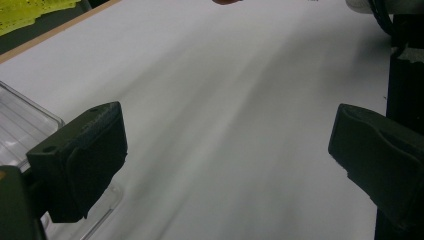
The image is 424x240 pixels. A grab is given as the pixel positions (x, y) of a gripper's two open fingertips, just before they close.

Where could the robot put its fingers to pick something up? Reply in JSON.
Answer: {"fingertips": [[30, 120], [54, 104]]}

